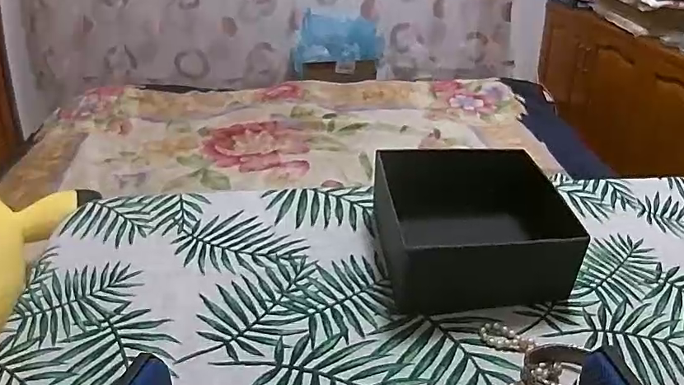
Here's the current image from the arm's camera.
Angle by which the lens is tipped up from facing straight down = 58°
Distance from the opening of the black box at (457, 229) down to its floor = 54 mm
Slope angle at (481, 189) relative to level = 76°
